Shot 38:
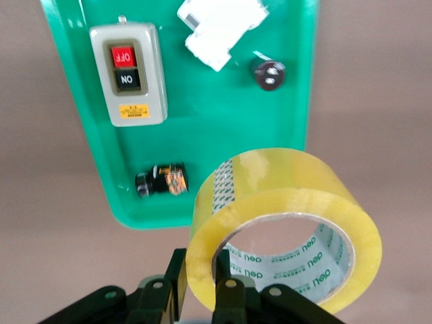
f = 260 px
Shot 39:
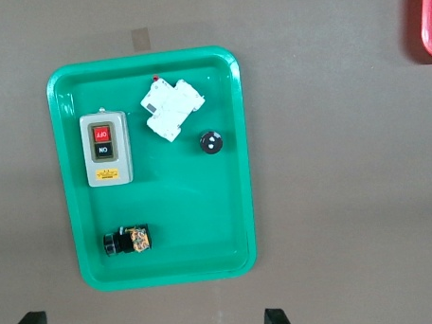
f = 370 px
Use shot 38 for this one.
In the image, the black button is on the left.
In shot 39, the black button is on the left.
